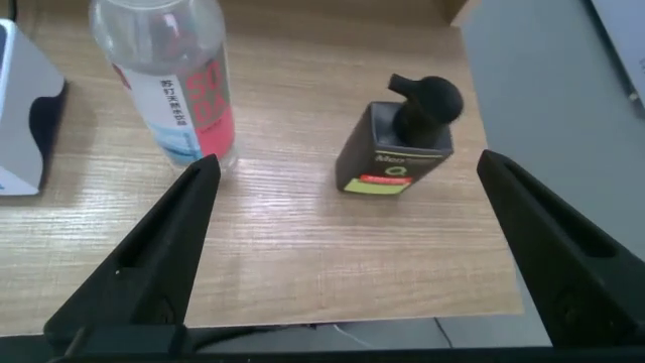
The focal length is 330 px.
I want to know how far the counter at (301, 263) is from the camera. Report lengths in millimetres. 284 mm
What distance is the surface at (586, 90) from the camera at in millimetres? 1540 mm
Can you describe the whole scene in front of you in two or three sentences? I'm looking down at a light wooden surface with a clear bottle with a red, white and blue label on the left and a dark square bottle with a black pump top near the middle. Part of a white object with a dark patch shows at the left edge, and a grey area lies beyond the wood on the right. Black gripper fingers reach in from both lower sides.
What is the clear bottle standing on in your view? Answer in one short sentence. The clear bottle is standing on a light wooden surface.
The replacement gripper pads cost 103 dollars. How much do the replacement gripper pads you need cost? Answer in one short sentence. The replacement gripper pads cost 103 dollars.
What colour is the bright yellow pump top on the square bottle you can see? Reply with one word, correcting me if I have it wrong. Black
